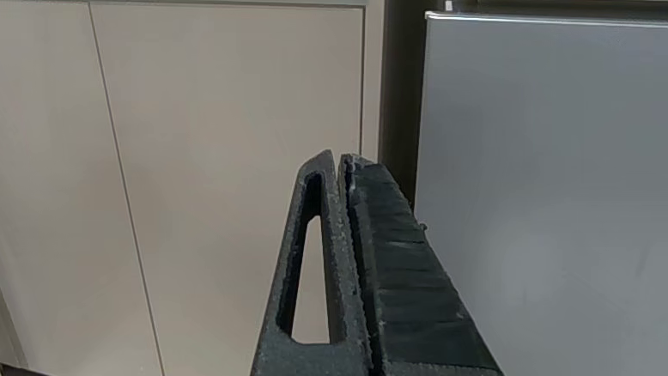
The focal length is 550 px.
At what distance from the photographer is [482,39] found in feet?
1.436

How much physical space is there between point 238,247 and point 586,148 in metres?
0.422

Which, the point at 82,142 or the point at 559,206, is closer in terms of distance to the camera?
the point at 559,206

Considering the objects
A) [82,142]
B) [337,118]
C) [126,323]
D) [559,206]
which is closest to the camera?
[559,206]

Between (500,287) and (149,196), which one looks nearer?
(500,287)

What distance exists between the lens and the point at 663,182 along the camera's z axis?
45.0 centimetres

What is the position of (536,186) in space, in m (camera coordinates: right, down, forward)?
(0.168, -0.001, 0.479)

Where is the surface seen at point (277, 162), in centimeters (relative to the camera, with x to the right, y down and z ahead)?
(-6.7, -2.9, 63.1)

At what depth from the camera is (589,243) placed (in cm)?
48.8

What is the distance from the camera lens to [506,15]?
43.6 centimetres

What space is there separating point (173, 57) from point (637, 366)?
0.557 metres

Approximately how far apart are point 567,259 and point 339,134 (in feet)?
0.830

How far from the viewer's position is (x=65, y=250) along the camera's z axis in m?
0.788

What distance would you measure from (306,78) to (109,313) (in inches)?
19.97

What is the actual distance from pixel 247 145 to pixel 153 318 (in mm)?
344

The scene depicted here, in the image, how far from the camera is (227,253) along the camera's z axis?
71.2cm

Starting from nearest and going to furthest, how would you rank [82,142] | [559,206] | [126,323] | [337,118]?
[559,206]
[337,118]
[82,142]
[126,323]

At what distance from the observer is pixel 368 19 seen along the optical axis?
53.7cm

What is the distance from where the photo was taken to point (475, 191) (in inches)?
19.50

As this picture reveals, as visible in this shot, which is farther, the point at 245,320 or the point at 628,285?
the point at 245,320

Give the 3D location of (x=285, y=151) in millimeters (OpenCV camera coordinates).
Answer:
(-57, -41, 623)

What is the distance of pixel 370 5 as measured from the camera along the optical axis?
0.531 metres

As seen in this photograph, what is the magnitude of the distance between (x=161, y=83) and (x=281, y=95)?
0.472 feet
